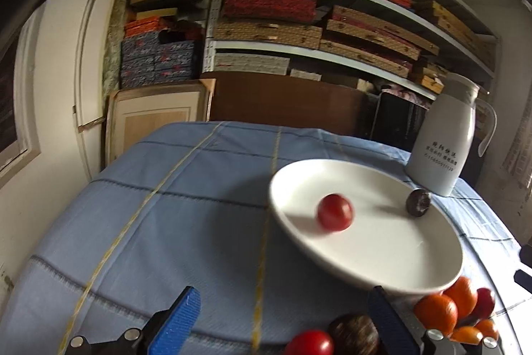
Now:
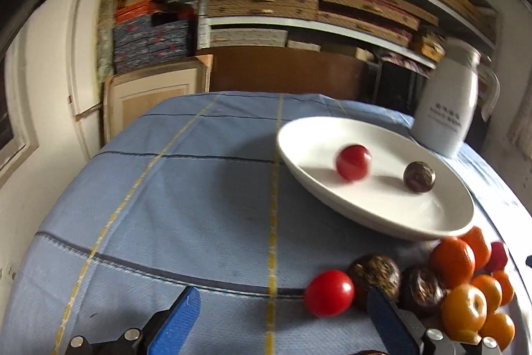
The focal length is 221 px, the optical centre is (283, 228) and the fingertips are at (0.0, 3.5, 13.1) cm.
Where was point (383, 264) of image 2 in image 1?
[362, 324]
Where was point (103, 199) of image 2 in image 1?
[97, 235]
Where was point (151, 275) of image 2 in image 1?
[142, 320]
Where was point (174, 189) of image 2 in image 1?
[167, 231]
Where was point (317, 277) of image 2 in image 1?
[298, 334]
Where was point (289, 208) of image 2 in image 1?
[277, 259]
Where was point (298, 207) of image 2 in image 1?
[285, 259]
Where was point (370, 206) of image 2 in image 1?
[352, 262]
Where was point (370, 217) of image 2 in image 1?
[351, 274]
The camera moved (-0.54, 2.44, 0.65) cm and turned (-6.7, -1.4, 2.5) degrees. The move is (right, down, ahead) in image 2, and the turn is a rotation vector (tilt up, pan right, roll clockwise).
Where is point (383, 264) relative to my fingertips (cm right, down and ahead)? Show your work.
In image 1: (362, 324)
Lens distortion: too large to triangulate
Estimated depth ≈ 13.8 cm
Right of the camera ≈ 6.7 cm
Down from the camera ≈ 2.4 cm
Offset = (right, down, depth) - fingertips = (6.7, 2.4, 13.8) - (0.0, 3.5, 13.1) = (6.7, -1.1, 0.7) cm
Would closing now pinch that exact spot? no
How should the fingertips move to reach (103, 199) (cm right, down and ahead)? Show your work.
In image 1: (97, 235)
Lens distortion: too large to triangulate
Estimated depth ≈ 18.2 cm
Right of the camera ≈ -19.8 cm
Down from the camera ≈ -3.2 cm
Offset = (right, down, depth) - fingertips = (-19.8, -3.2, 18.2) - (0.0, 3.5, 13.1) = (-19.8, -6.7, 5.1) cm
Would closing now pinch that exact spot? no
